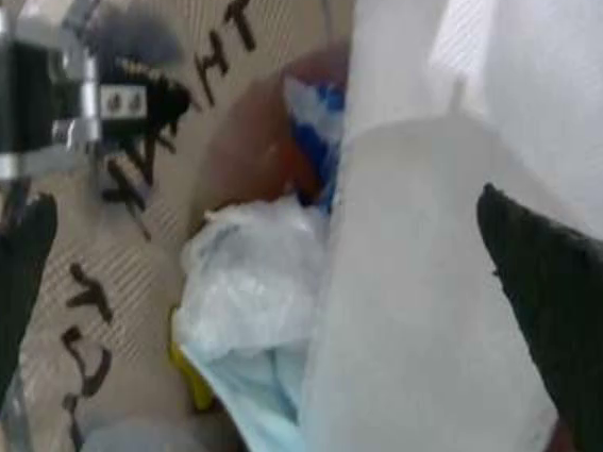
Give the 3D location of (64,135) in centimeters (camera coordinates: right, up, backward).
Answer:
(-8.1, 2.3, -16.7)

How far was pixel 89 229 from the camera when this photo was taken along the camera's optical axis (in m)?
0.207

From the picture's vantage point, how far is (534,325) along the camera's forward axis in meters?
0.112

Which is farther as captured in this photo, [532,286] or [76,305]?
[76,305]

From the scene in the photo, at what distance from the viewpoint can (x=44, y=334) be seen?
187 mm

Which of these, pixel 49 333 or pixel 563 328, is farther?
pixel 49 333

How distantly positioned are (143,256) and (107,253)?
0.74 inches

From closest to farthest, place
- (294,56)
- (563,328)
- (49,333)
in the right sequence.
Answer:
(563,328) < (49,333) < (294,56)

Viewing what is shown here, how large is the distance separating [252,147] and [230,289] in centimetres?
6.4

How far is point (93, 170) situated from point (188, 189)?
0.053 metres

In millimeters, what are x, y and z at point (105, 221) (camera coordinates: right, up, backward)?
(-84, 1, -214)

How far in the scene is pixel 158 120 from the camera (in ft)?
0.746

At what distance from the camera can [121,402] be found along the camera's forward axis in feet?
0.711

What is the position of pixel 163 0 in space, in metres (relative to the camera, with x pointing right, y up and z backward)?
(-0.057, 0.070, -0.208)

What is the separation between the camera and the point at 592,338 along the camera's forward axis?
0.097m

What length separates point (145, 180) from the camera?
22.9cm

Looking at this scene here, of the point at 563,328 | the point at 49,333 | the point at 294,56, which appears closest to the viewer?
the point at 563,328

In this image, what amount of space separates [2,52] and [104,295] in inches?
3.78

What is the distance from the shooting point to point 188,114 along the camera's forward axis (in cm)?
24.2

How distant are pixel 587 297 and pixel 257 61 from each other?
18.6cm

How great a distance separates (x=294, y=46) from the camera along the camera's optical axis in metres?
0.260

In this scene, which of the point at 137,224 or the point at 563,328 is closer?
the point at 563,328

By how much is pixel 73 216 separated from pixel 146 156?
0.041 m
